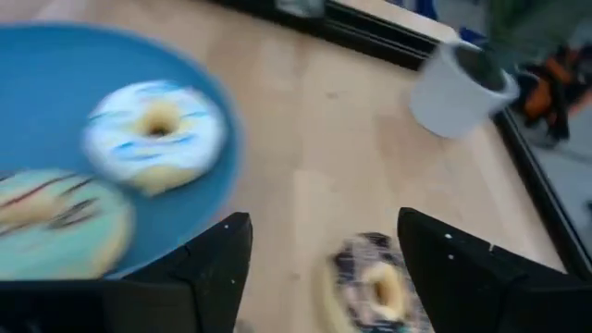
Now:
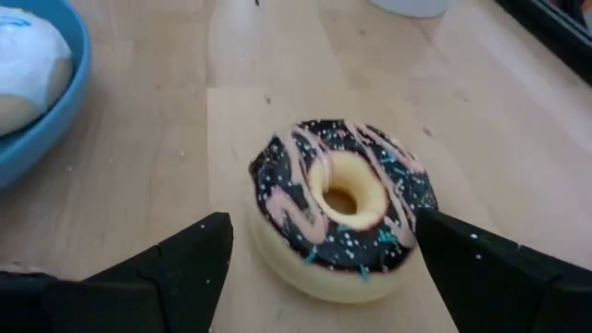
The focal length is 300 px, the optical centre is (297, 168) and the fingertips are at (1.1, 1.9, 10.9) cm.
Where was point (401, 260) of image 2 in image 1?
out of view
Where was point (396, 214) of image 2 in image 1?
[411, 316]
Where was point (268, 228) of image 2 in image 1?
[338, 308]
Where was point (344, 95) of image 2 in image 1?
[383, 200]
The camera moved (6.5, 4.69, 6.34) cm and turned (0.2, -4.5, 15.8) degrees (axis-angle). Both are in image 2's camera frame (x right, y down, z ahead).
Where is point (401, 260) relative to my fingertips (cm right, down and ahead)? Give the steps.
Same point in image 1: out of view, so can't triangulate
Depth by eye ≈ 9.4 cm
Right of the camera = (x - centre x) · depth / focal length = (401 - 297) · 9.4 / 300 = 3.3 cm
Down from the camera = (y - centre y) · depth / focal length = (260 - 168) · 9.4 / 300 = 2.9 cm
From the fingertips = (right, down, depth) - fingertips = (3.3, 2.9, 9.4) - (1.1, 1.9, 10.9) = (2.2, 1.0, -1.5) cm
Would the fingertips close on that exact spot? maybe
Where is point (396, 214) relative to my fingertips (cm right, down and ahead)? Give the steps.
Same point in image 1: (411, 316)
Lens distortion: small
With the camera's turn undone = (411, 316) rotated by (-0.2, 4.5, -15.8) degrees = (477, 282)
Parallax in x = 477 - 396 = 81 px
Pixels from centre = 477 - 297 = 180 px
Depth = (focal length · move right - pixels from centre · move ahead) / parallax = (300 · 6.5 - 180 · 6.34) / 81 = (1950 - 1141.2) / 81 = 808.8 / 81 = 10.0 cm
Right of the camera = (x - centre x) · depth / focal length = (396 - 297) · 10.0 / 300 = 3.3 cm
Down from the camera = (y - centre y) · depth / focal length = (214 - 168) · 10.0 / 300 = 1.5 cm
From the fingertips = (right, down, depth) - fingertips = (3.3, 1.5, 10.0) - (1.1, 1.9, 10.9) = (2.2, -0.4, -0.9) cm
Would the fingertips close on that exact spot? maybe
